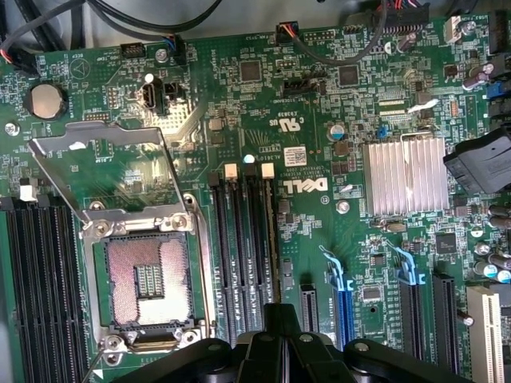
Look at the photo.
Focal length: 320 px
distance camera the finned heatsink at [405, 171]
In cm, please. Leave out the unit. 18.1
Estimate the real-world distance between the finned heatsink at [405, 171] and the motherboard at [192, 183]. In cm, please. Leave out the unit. 12.6
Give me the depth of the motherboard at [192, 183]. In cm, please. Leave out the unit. 19.3
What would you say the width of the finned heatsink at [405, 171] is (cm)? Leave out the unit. 4.5
